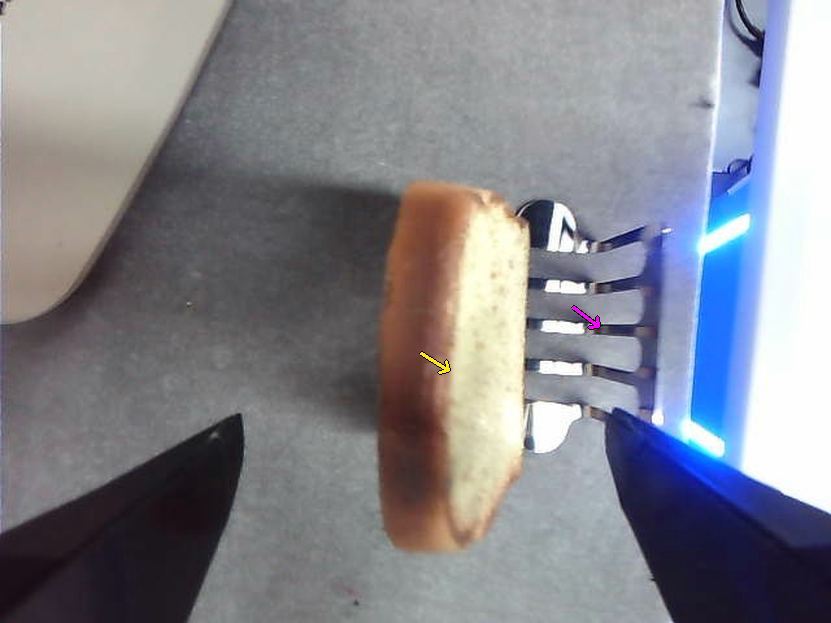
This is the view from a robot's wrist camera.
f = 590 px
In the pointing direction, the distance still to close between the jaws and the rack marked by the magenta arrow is 149 mm.
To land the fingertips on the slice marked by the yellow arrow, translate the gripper 5 mm to the right, 5 mm up and 30 mm forward.
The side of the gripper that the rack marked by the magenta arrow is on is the right.
